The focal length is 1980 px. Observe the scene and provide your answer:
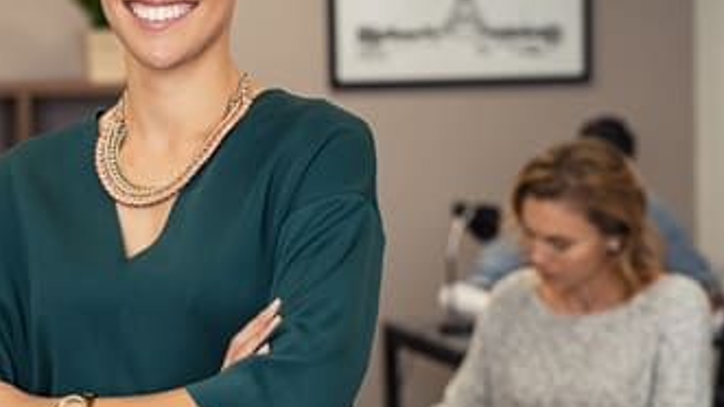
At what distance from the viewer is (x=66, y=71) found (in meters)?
7.37

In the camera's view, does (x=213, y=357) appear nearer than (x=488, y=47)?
Yes

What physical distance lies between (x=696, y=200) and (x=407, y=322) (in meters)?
1.73

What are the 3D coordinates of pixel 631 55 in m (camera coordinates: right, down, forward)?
(1.07, -0.59, 7.95)

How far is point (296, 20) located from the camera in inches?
298

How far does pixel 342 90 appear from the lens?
25.1 feet

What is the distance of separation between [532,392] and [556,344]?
11 centimetres

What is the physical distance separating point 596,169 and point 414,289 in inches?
145

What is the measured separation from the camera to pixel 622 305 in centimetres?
408

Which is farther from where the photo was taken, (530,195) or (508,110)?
(508,110)

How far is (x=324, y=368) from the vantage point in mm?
1890

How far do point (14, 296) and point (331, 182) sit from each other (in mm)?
353

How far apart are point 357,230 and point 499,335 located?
231cm

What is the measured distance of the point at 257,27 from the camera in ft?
24.8

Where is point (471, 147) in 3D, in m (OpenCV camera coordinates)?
(0.43, -0.22, 7.78)

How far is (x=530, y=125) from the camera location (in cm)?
784

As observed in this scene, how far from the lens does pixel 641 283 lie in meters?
4.09

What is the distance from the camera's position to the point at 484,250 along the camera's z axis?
7270 mm

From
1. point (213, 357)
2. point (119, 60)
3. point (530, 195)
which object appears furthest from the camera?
point (119, 60)

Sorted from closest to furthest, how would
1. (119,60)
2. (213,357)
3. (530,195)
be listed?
(213,357)
(530,195)
(119,60)

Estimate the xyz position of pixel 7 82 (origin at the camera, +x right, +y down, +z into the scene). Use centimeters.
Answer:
(-130, -44, 721)

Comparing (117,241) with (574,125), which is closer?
(117,241)

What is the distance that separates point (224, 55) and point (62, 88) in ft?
16.9
